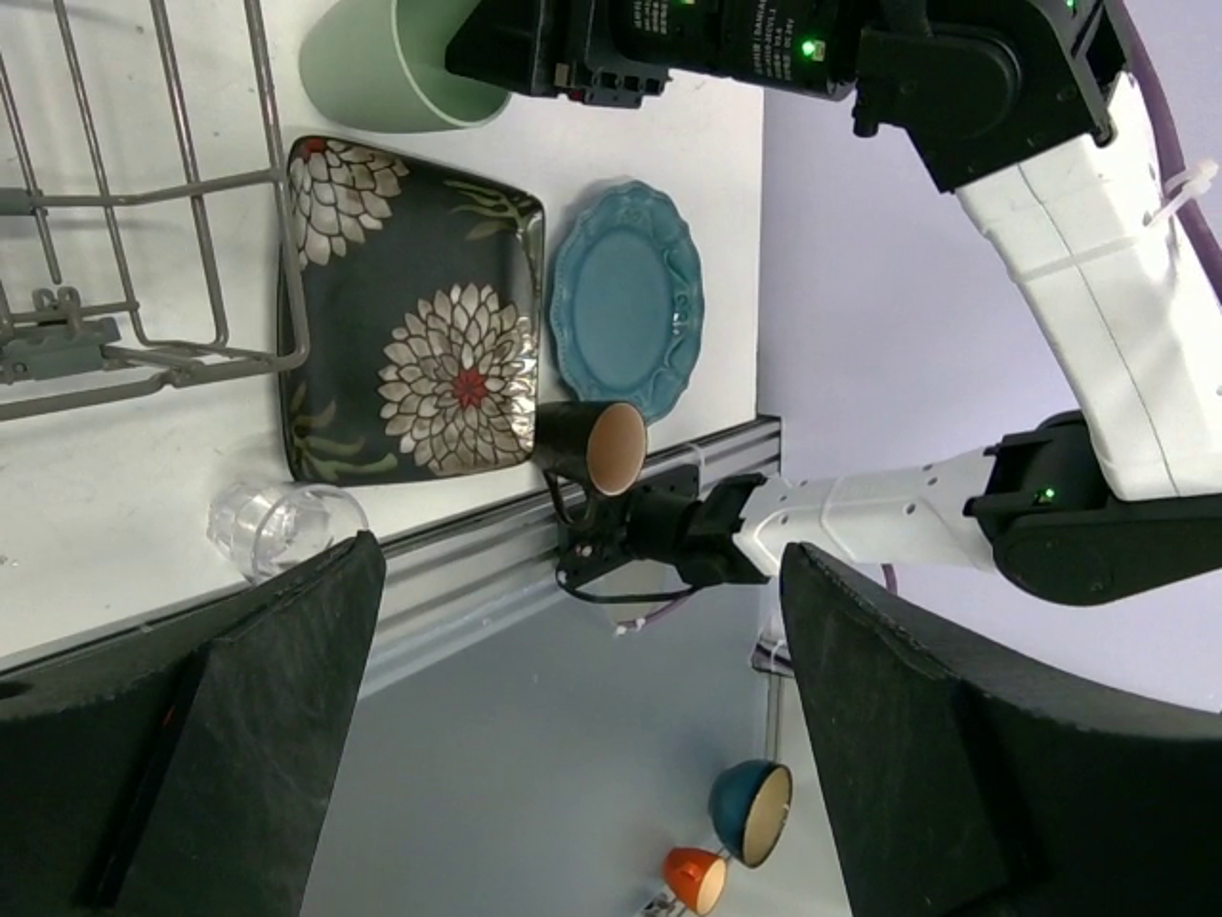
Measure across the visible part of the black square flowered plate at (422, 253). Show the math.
True size ≈ 19.3 cm
Opposite edges: (406, 481), (418, 162)
Apparent size = √((418 − 406)² + (481 − 162)²) = 319 px
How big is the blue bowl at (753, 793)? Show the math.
True size ≈ 10.8 cm
Opposite edges: (733, 854), (763, 761)
Apparent size = √((763 − 733)² + (854 − 761)²) = 98 px
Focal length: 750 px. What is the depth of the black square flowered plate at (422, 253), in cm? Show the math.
Distance from the camera = focal length × true size / apparent size = 750 × 19.3 / 319 = 45.4 cm
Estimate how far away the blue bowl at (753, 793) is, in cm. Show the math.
Distance from the camera = focal length × true size / apparent size = 750 × 10.8 / 98 = 82.7 cm
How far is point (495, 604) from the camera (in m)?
0.577
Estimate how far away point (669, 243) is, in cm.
65.8
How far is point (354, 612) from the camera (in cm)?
13.4
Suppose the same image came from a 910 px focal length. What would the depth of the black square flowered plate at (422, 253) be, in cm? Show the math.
Distance from the camera = focal length × true size / apparent size = 910 × 19.3 / 319 = 55.1 cm
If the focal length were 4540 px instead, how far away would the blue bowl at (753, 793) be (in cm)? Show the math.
Distance from the camera = focal length × true size / apparent size = 4540 × 10.8 / 98 = 500.3 cm
